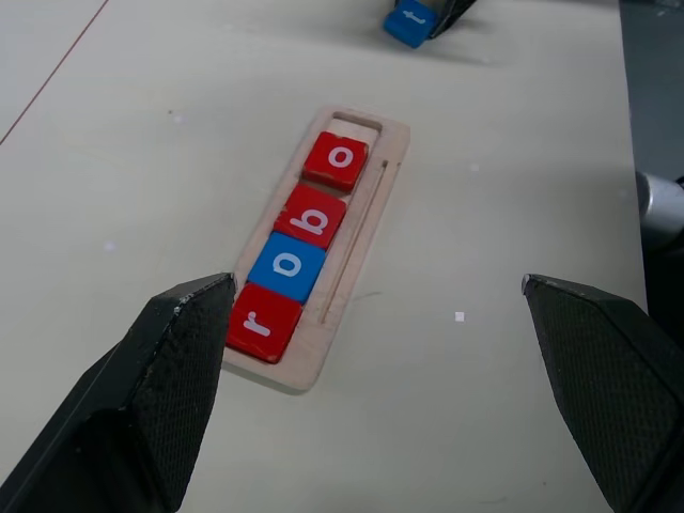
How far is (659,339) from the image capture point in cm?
6.7

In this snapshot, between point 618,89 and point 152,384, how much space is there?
32.5cm

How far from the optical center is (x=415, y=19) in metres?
0.279

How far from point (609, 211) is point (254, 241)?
196 millimetres

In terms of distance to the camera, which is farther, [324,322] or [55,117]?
[55,117]

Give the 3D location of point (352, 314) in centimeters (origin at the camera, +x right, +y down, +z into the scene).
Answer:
(0.5, 2.8, 20.6)

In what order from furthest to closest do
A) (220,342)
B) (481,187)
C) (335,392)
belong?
(481,187) → (335,392) → (220,342)

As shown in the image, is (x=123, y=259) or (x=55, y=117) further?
(x=55, y=117)

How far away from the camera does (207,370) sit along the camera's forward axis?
0.083 meters

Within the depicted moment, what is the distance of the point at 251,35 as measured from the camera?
0.937 ft

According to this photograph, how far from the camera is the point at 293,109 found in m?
0.260

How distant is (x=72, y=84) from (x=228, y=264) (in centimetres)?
16.8

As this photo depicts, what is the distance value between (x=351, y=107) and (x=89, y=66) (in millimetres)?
173

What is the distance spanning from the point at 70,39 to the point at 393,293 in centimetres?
27.6

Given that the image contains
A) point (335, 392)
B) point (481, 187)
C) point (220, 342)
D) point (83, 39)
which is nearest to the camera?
point (220, 342)

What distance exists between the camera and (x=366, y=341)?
7.87 inches

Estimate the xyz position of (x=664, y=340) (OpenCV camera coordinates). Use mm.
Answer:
(51, 13, 66)

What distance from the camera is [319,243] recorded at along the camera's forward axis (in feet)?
0.708

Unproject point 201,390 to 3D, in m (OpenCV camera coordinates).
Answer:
(-0.027, 0.025, 0.079)

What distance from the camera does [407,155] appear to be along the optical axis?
247 millimetres

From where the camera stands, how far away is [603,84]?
0.275 metres

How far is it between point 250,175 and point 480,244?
0.132 m

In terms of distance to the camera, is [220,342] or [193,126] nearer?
[220,342]
